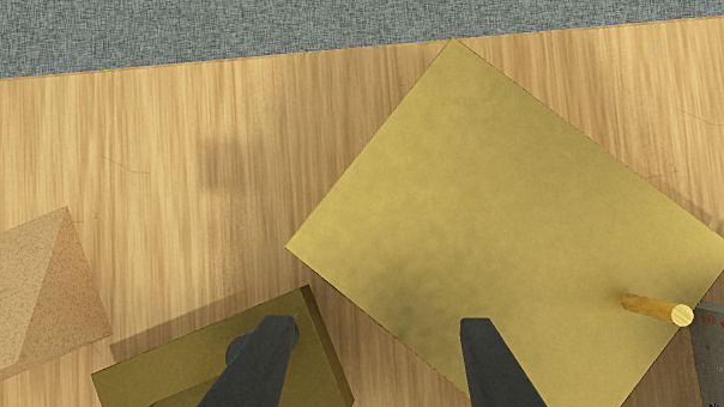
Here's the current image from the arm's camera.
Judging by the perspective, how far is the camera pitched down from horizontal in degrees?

84°

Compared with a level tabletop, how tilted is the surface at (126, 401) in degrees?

0°

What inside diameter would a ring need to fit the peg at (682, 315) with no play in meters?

0.006 m

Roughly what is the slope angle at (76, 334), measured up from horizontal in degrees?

90°

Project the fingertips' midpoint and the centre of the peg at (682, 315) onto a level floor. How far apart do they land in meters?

0.085 m

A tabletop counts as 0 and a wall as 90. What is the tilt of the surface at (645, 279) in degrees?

0°

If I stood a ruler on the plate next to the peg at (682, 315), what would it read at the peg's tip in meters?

0.041 m

